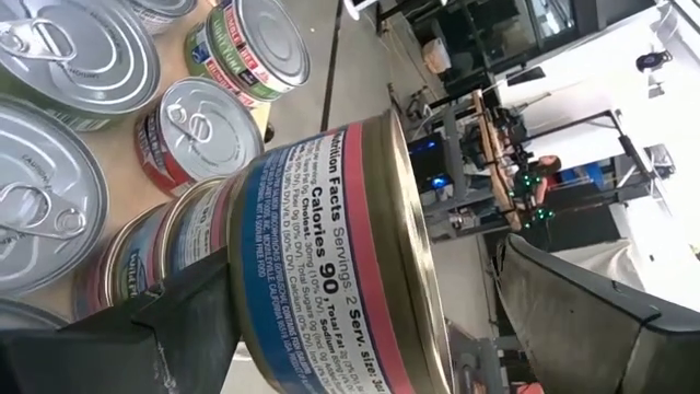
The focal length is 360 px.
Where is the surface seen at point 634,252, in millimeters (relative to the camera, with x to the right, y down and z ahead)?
(3416, 695, 4191)

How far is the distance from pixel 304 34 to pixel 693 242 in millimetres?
4619

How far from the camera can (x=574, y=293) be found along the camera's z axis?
0.241ft

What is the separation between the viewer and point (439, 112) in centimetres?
400.2

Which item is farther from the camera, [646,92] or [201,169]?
[646,92]

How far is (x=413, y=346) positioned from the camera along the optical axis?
80 mm

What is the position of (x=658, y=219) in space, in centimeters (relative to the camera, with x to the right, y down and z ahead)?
(361.9, 29.7, 409.5)

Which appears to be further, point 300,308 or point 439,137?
point 439,137

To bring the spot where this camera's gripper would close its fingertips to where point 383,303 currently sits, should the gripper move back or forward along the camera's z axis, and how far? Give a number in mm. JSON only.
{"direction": "back", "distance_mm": 31}

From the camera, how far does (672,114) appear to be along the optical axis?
4068 millimetres

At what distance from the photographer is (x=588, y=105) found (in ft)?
14.89

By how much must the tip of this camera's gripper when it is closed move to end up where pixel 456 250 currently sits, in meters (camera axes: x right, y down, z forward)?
(1.247, 0.631, 4.021)

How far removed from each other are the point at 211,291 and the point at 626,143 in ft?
14.66

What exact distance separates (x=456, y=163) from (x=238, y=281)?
325.9 cm

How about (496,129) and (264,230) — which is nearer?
(264,230)

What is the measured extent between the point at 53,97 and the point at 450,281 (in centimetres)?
377.9

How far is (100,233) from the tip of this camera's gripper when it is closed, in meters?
0.14

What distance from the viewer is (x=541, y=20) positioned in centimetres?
474.4

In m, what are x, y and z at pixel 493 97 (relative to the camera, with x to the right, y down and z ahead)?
(1.554, -1.025, 3.786)

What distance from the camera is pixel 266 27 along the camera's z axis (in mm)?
277

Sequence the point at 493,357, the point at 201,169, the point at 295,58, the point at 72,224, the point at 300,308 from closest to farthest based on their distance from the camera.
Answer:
the point at 300,308 < the point at 72,224 < the point at 201,169 < the point at 295,58 < the point at 493,357

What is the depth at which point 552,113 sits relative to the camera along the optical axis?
464.1 cm

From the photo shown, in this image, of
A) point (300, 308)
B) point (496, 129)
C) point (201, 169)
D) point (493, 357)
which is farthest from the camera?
point (496, 129)

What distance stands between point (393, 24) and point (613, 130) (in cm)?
273.9

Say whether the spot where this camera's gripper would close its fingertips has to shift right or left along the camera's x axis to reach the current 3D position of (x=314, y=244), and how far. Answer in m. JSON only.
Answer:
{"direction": "left", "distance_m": 0.018}

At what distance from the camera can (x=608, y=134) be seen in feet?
11.83

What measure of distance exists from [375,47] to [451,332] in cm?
301.6
